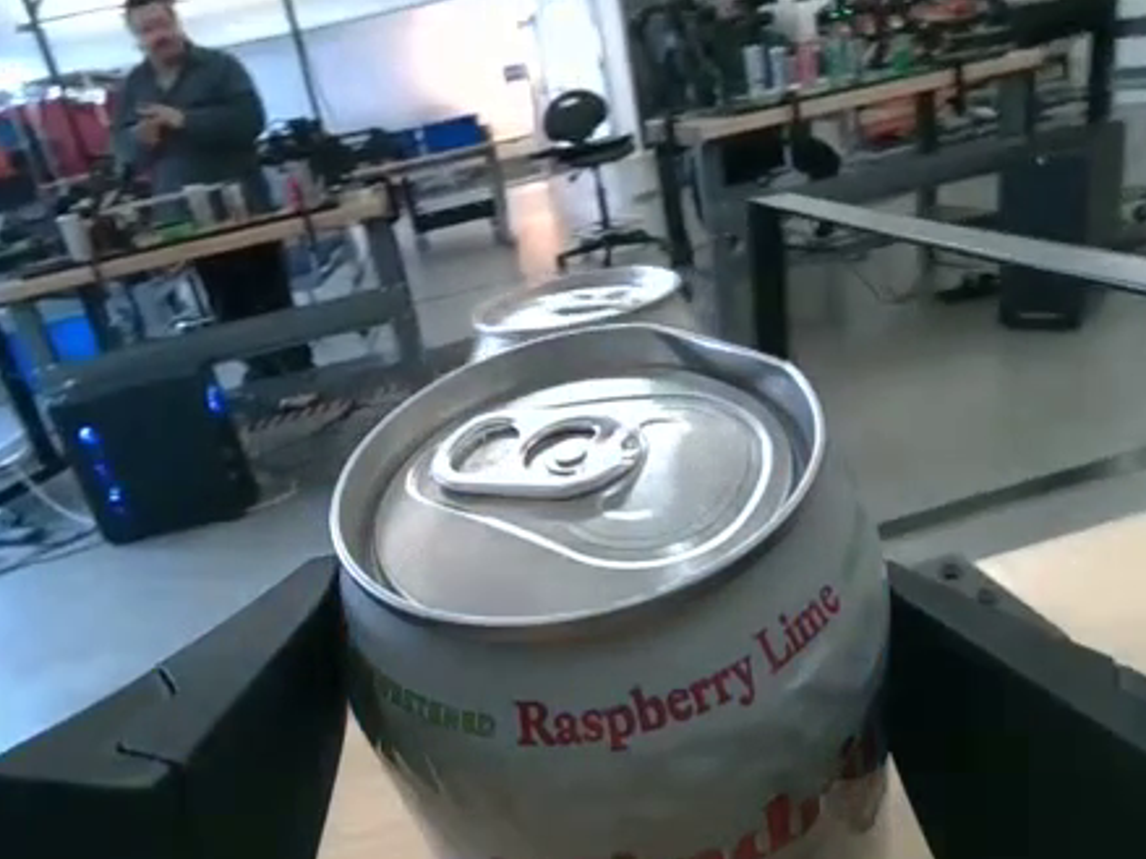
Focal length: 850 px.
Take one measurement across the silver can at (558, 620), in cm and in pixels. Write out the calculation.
Real size ≈ 5.7 cm
Opposite edges: (345, 620), (888, 620)
Apparent size = 888 − 345 = 543 px
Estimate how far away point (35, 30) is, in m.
3.793
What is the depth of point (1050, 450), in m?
2.169
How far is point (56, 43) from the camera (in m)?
3.953
